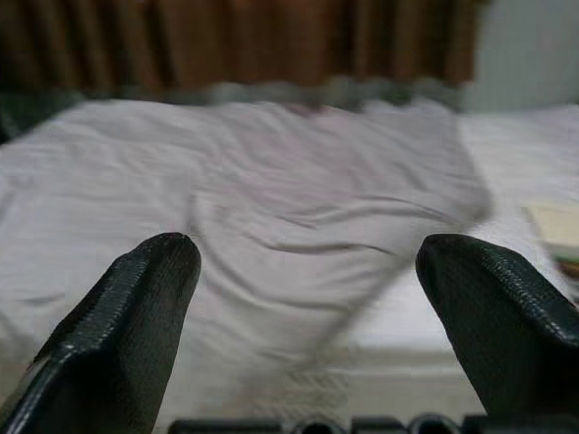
Query: Given 2 metres, is the point at [286, 137] nearer the camera than that? (Y/N)
Result: Y
Query: Give me the direct distance from the point at [19, 279] to the point at [261, 225]. Round it. Reply in plain English.
Result: ~0.38 metres
Query: What's the camera depth reading for the point at [308, 244]? Round it. Reply in plain English.
Result: It's 0.59 metres away.
